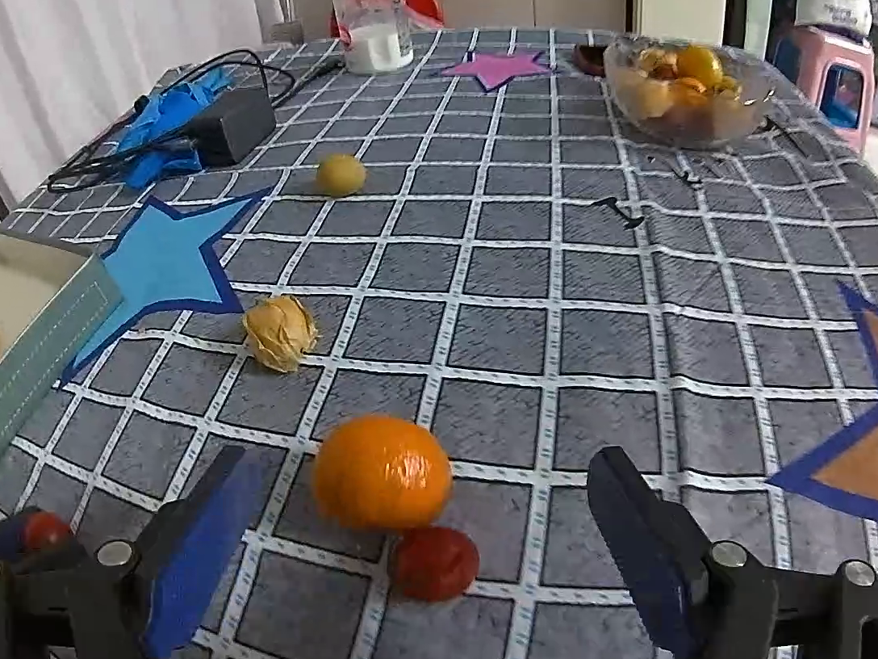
Operator: Which is the more faraway one, the husked fruit at x=278, y=333 or the yellow lime-like fruit at x=340, y=174?
Robot: the yellow lime-like fruit
Operator: Width of the husked fruit at x=278, y=333 please.
Robot: 2.9 cm
Operator: need distance the red cherry tomato at x=433, y=563 to the large round orange mandarin at x=381, y=473
Robot: 2.8 cm
